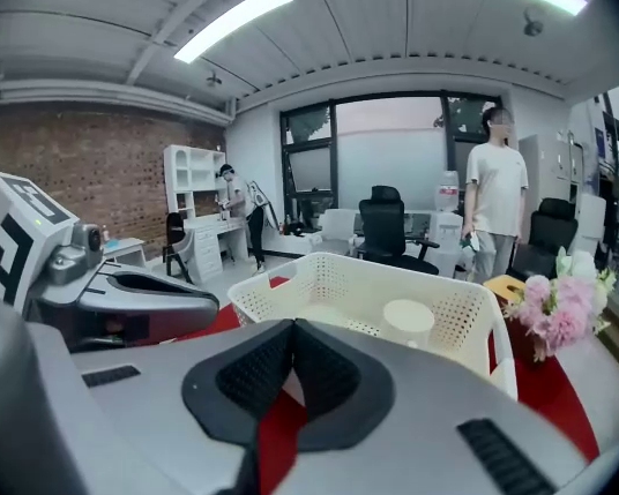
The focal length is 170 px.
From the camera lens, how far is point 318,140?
249.3 centimetres

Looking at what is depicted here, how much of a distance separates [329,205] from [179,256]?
7.351ft

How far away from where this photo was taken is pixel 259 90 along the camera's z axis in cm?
219.9

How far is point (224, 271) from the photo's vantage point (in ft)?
8.097

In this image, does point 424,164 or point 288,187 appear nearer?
point 424,164

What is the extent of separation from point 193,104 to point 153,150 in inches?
35.53

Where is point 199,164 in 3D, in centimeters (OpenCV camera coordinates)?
(-173.2, -130.0, 227.0)

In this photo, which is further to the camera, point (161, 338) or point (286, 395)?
point (286, 395)

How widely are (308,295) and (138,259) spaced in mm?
2288

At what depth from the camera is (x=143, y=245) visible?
5.970 feet

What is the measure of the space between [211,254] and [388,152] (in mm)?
2923

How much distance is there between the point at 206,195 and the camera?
2621mm

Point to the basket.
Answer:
(471,309)

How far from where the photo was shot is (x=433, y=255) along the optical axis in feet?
5.768

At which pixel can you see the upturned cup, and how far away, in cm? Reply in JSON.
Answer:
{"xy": [407, 315], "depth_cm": 24.9}

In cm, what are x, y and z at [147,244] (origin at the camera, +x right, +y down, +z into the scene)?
(-224.0, -1.2, 186.3)

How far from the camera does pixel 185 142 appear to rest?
6.927 ft

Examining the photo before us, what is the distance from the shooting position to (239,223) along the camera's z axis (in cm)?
270.8
